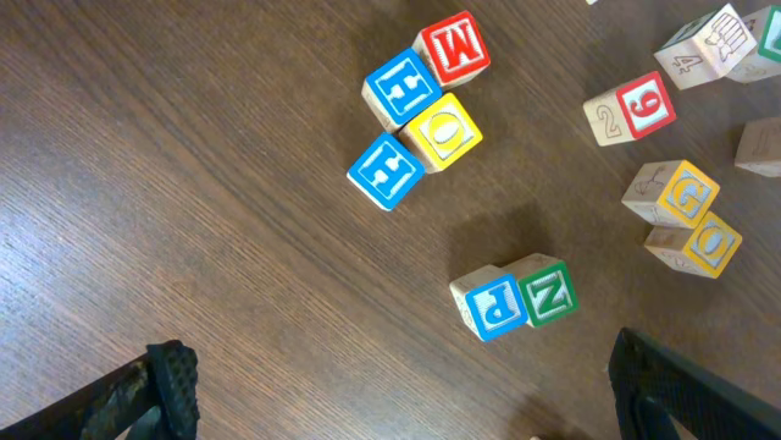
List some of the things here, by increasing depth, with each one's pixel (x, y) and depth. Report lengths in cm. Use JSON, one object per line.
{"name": "wooden letter block", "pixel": [397, 92], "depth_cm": 20.3}
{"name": "wooden letter block", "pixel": [386, 171], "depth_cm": 20.5}
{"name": "wooden letter block", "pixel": [453, 48], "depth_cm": 20.6}
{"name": "wooden letter block", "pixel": [442, 133], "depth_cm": 20.8}
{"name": "wooden letter block", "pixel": [488, 301], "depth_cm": 21.6}
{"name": "wooden letter block", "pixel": [546, 287], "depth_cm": 22.0}
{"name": "wooden letter block", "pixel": [633, 110], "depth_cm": 22.1}
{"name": "wooden letter block", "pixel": [704, 50], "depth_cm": 22.5}
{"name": "wooden letter block", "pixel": [664, 193], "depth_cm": 22.6}
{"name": "wooden letter block", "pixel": [705, 249], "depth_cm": 23.2}

